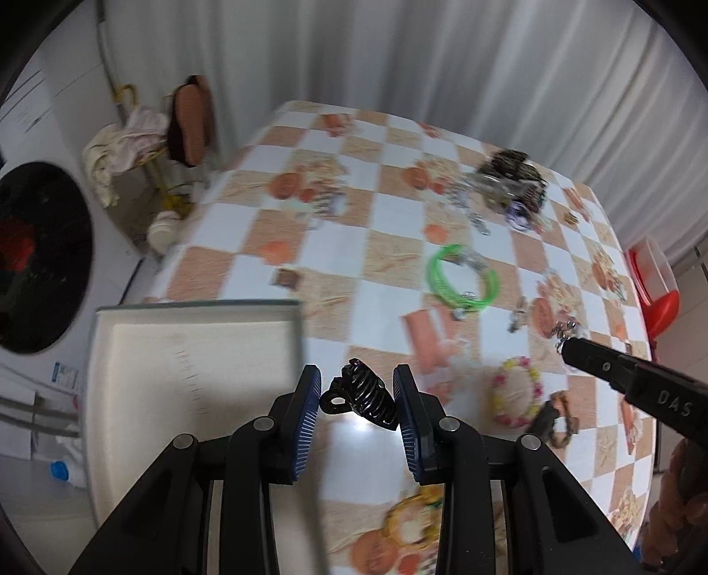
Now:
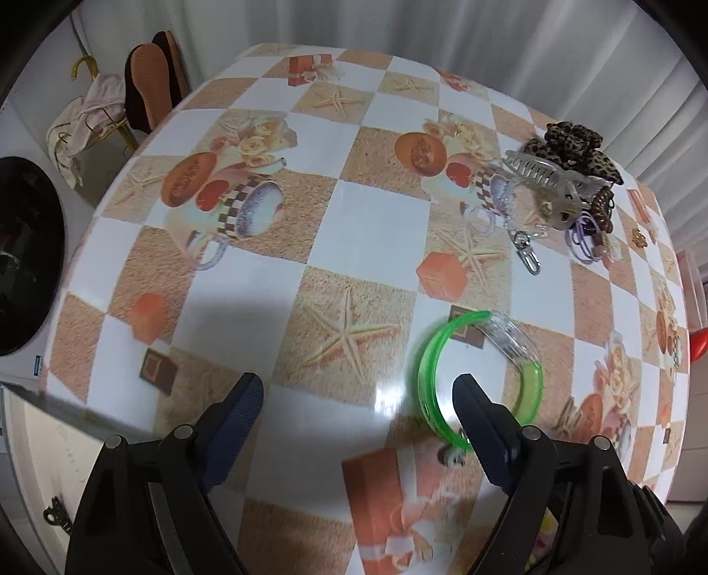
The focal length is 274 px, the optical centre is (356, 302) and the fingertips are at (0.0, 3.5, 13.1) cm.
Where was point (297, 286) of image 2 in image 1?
[365, 237]
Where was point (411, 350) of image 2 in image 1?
[426, 264]
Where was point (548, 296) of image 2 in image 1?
[496, 245]
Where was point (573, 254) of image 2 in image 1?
[511, 226]
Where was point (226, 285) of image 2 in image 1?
[327, 237]
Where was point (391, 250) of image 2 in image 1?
[408, 223]
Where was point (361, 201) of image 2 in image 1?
[389, 202]
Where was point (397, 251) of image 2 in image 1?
[410, 224]
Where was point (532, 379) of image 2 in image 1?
[491, 281]
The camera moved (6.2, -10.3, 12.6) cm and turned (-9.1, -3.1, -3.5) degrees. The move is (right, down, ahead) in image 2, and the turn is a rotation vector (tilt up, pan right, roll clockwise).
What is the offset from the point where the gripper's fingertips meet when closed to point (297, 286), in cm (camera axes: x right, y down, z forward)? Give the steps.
Match in image 1: (365, 237)
Lens distortion: small
With the camera's turn undone = (365, 237) rotated by (9.1, 3.1, 3.5) degrees = (386, 190)
Parallax in y = 190 − 286 = -96 px
Pixels from centre = 190 − 302 = -112 px
Depth = (focal length × move down − pixels from centre × move ahead) / parallax = (274 × (-10.3) − (-112) × 12.6) / (-96) = (-2822.2 − (-1411.2)) / (-96) = -1411 / (-96) = 14.7 cm
Right of the camera = (x − centre x) × depth / focal length = (297 − 356) × 14.7 / 274 = -3.2 cm
Down from the camera = (y − centre y) × depth / focal length = (286 − 302) × 14.7 / 274 = -0.9 cm
Offset = (right, down, depth) − fingertips = (-3.2, -0.9, 14.7) − (0.0, 3.5, 13.1) = (-3.2, -4.4, 1.6) cm
Between the fingers? no
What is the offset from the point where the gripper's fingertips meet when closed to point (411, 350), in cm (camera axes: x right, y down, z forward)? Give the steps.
Match in image 1: (426, 264)
Lens distortion: small
With the camera's turn undone = (426, 264) rotated by (9.1, 3.1, 3.5) degrees = (448, 222)
Parallax in y = 222 − 350 = -128 px
Pixels from centre = 222 − 302 = -80 px
Depth = (focal length × move down − pixels from centre × move ahead) / parallax = (274 × (-10.3) − (-80) × 12.6) / (-128) = (-2822.2 − (-1008)) / (-128) = -1814.2 / (-128) = 14.2 cm
Right of the camera = (x − centre x) × depth / focal length = (411 − 356) × 14.2 / 274 = 2.9 cm
Down from the camera = (y − centre y) × depth / focal length = (350 − 302) × 14.2 / 274 = 2.5 cm
Offset = (right, down, depth) − fingertips = (2.9, 2.5, 14.2) − (0.0, 3.5, 13.1) = (2.9, -1.0, 1.1) cm
Between the fingers? maybe
